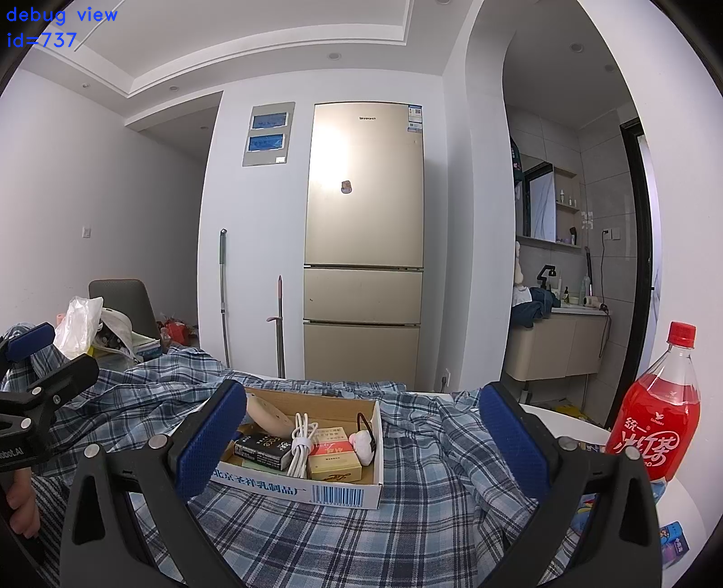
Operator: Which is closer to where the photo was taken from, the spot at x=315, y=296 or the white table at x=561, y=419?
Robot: white table at x=561, y=419
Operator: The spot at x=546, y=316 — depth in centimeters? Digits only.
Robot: 122
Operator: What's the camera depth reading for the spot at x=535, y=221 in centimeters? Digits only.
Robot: 171
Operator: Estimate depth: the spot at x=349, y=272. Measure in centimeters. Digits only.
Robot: 120
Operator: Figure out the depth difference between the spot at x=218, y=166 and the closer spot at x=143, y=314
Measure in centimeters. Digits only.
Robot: 73
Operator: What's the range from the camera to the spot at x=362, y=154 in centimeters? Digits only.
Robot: 112
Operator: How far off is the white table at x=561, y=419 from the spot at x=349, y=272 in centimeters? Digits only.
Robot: 98
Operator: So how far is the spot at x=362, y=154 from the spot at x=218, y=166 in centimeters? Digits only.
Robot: 118
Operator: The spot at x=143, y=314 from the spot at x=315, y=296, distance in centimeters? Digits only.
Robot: 78
